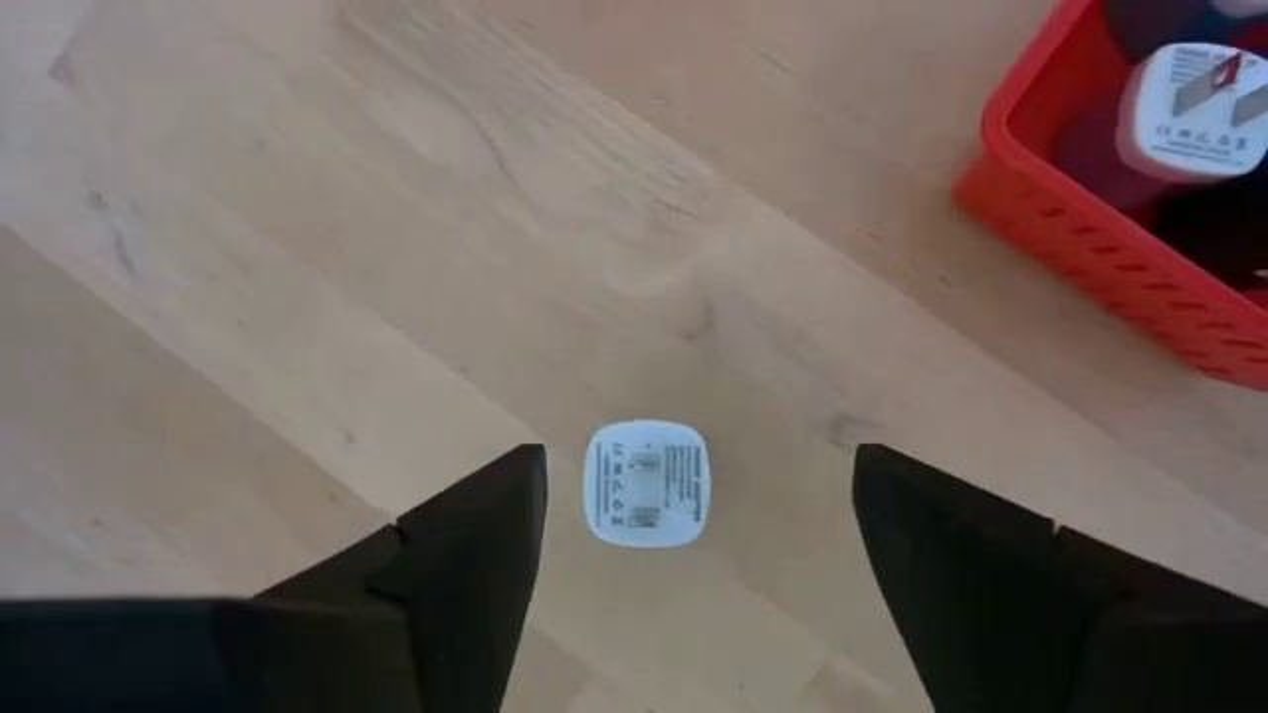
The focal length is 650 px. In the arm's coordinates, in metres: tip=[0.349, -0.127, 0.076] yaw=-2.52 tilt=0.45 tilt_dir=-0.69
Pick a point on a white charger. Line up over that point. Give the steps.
White charger: at (648, 482)
Going straight down, the gripper lands at: (705, 457)
Offset right in the image ≈ -0.013 m
Offset up in the image ≈ -0.006 m
Image right, in the arm's axes = (cos(yaw), sin(yaw)) = (cos(-2.52), sin(-2.52)) = (-0.813, -0.582)
Image up, in the arm's axes = (-sin(yaw), cos(yaw)) = (0.582, -0.813)
Move = offset right * image right + offset up * image up = -0.013 * (-0.813, -0.582) + (-0.006) * (0.582, -0.813) = (0.007, 0.012) m
New position = tip + move = (0.349, -0.127) + (0.007, 0.012) = (0.356, -0.115) m
Length of the move = sqrt(0.007^2 + 0.012^2) = 0.014 m
Already lined up (within 0.02 m)? 0.014 < 0.02, so yes
